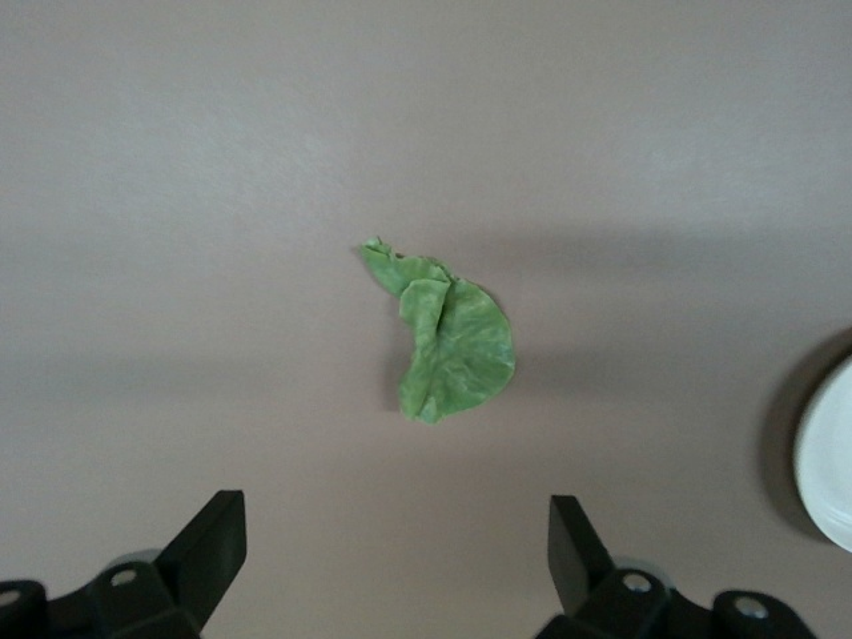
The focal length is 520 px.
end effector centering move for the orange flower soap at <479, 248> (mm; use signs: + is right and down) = not in frame
